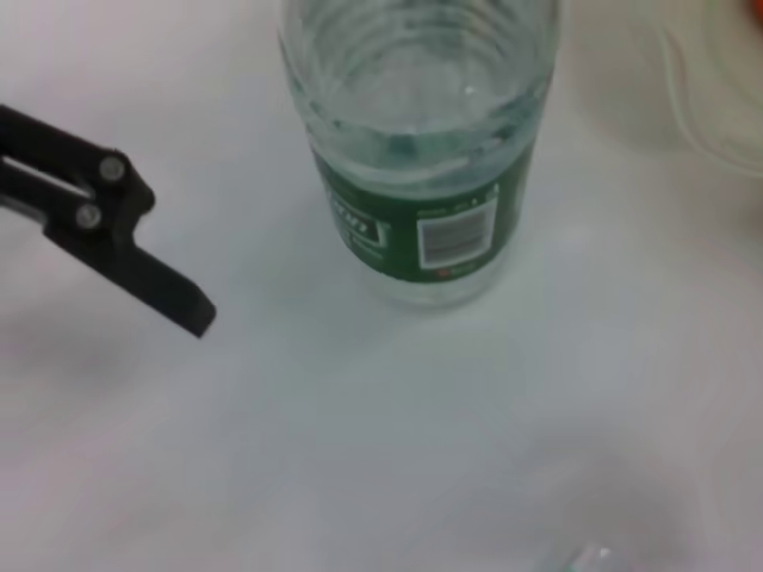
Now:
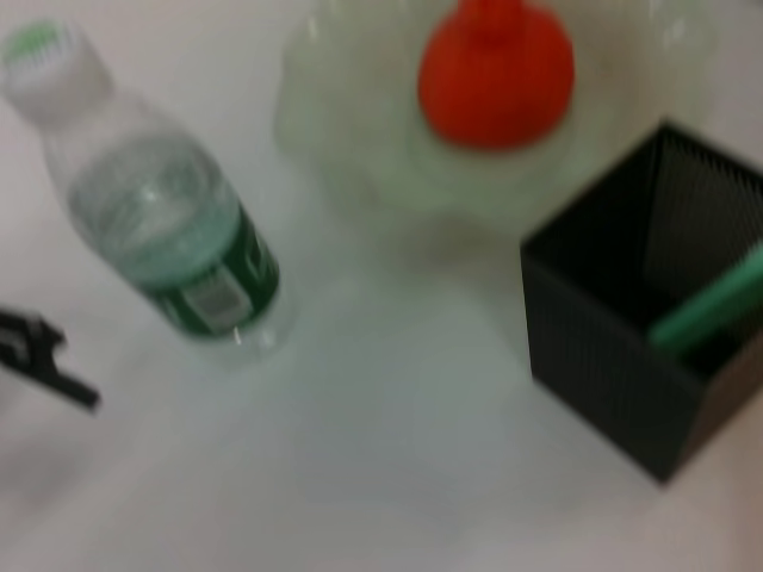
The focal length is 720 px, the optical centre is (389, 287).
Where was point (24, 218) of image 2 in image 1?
out of view
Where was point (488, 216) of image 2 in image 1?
out of view
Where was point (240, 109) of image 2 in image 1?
out of view
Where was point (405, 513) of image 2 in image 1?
out of view
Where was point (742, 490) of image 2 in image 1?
out of view
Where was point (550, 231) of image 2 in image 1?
out of view
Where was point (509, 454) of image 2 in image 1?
out of view
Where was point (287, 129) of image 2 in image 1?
out of view
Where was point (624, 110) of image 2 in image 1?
out of view
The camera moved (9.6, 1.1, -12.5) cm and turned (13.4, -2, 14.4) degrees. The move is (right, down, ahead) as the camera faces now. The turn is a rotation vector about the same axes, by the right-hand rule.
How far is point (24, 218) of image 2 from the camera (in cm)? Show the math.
Same point in image 1: out of view, so can't triangulate
Depth ≈ 45.8 cm
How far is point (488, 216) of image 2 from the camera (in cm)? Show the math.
Same point in image 1: out of view, so can't triangulate
Depth ≈ 38.1 cm
